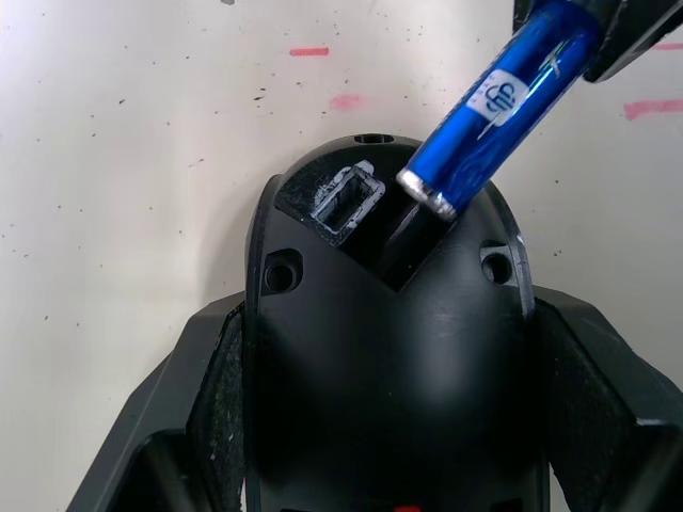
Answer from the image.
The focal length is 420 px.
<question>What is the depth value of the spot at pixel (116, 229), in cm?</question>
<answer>11.0 cm</answer>
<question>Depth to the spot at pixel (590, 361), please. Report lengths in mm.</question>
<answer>63 mm</answer>
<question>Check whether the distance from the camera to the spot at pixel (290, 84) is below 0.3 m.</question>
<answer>yes</answer>
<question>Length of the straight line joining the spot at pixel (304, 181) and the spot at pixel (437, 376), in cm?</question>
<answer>4.4 cm</answer>
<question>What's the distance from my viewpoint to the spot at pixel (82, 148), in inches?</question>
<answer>4.6 in</answer>
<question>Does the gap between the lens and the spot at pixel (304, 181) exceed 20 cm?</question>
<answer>no</answer>
